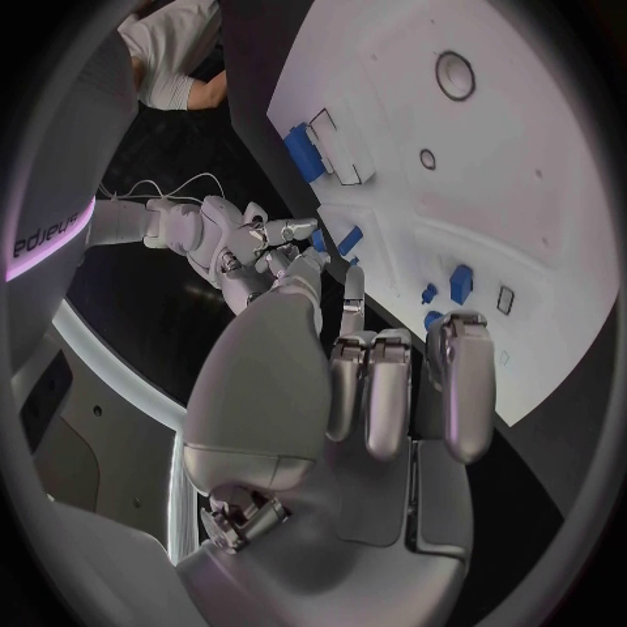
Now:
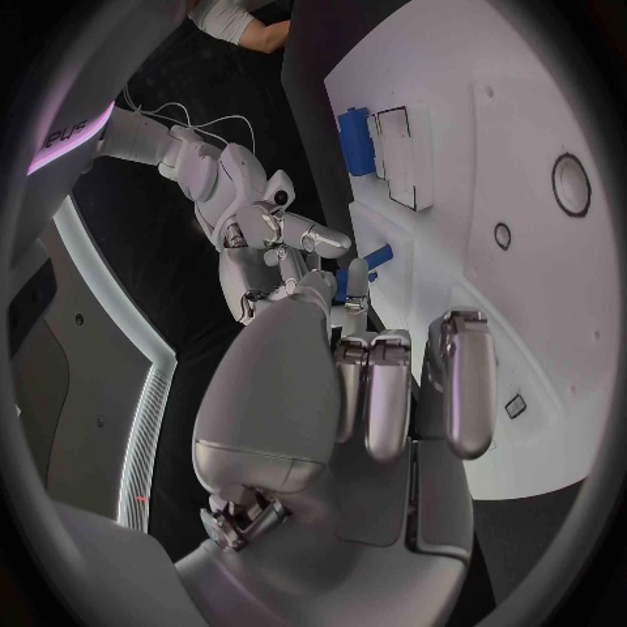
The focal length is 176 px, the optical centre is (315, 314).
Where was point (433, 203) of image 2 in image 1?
[374, 170]
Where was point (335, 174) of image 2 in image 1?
[299, 189]
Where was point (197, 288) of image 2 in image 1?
[203, 345]
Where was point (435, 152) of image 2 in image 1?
[361, 130]
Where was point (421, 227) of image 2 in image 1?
[374, 196]
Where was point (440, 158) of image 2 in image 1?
[366, 132]
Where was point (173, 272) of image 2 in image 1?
[176, 339]
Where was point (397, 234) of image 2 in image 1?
[359, 212]
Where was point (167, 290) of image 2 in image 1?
[175, 358]
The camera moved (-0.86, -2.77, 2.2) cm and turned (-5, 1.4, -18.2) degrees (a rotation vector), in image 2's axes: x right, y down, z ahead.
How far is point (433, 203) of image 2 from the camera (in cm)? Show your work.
Same point in image 1: (374, 170)
Lens distortion: too large to triangulate
Estimated depth ≈ 11.4 cm
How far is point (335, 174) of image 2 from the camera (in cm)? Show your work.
Same point in image 1: (299, 189)
Lens distortion: too large to triangulate
Estimated depth ≈ 32.2 cm
